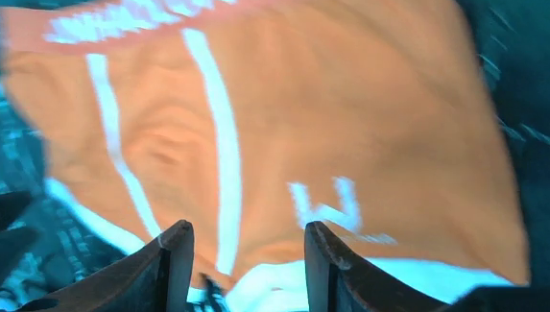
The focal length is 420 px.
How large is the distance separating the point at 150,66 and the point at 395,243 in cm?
17.6

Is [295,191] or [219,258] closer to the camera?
[295,191]

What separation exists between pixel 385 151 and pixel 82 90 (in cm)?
22.6

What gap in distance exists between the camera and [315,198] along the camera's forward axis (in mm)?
217

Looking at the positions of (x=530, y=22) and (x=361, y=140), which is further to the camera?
(x=361, y=140)

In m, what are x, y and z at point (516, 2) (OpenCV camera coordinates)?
(0.084, -0.053, 0.148)

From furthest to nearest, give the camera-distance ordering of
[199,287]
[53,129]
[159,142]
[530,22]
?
[53,129] > [199,287] > [159,142] > [530,22]

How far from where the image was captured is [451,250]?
0.19 m

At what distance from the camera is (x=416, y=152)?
183 mm

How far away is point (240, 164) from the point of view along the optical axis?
9.46 inches

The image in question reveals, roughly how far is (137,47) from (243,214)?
12.1cm

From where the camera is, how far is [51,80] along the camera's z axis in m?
0.32

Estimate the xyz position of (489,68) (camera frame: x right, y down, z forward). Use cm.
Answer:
(8.1, -3.3, 16.0)

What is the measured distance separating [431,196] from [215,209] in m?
0.14

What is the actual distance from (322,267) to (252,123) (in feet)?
0.44

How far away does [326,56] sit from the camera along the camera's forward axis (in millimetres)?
190

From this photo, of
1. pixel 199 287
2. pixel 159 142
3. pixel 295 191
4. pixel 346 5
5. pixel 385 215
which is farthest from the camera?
pixel 199 287

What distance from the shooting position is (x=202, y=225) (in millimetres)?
281

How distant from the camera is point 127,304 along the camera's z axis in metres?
0.08

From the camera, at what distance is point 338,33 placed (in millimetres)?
183

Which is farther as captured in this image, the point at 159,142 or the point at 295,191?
the point at 159,142

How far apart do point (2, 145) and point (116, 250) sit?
0.593 feet

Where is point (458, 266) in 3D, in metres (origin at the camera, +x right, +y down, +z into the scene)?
(0.087, 0.052, 0.195)
